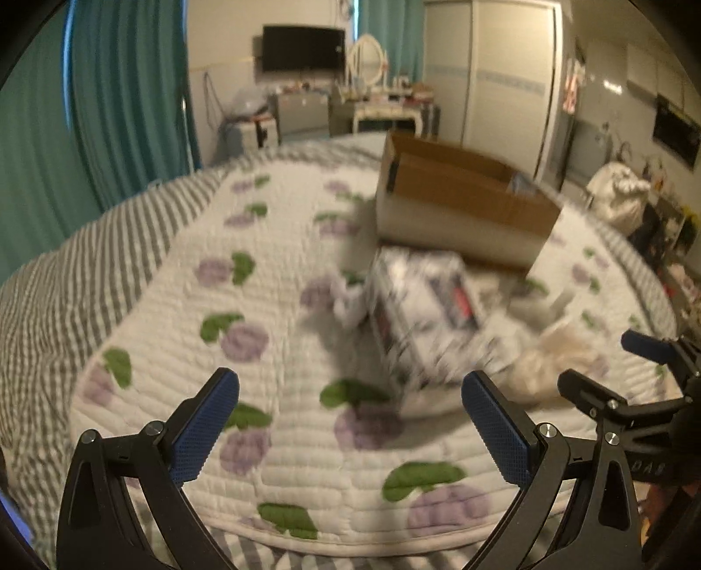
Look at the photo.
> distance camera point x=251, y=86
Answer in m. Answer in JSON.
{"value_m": 1.50}
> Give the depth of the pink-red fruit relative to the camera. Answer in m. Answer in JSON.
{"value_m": null}
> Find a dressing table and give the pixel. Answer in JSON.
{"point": [386, 109]}
